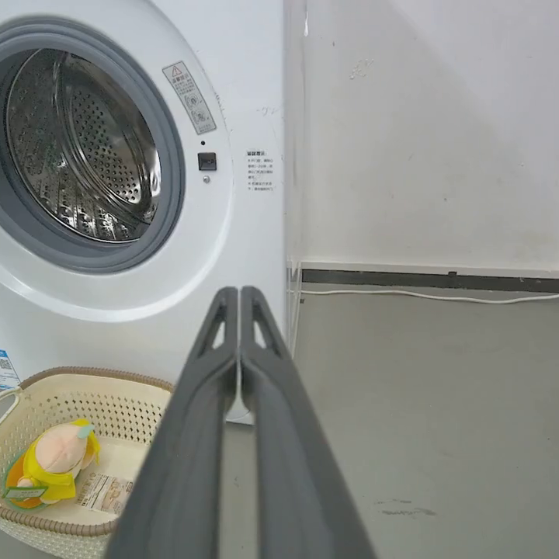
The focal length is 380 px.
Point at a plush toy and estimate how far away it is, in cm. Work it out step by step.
Location: (61, 453)
Edge pixels: (31, 444), (75, 484)
Size in the image = sqrt((75 - 31)^2 + (484 - 444)^2) = 59 px
Real size ≈ 8.5 cm
Distance = focal length * real size / size in the image = 380 * 8.5 / 59 = 54.7 cm
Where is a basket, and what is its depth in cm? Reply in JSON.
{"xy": [119, 398], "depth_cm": 64.5}
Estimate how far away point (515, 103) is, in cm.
79.0
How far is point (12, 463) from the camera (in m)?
0.586
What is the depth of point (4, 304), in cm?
65.4
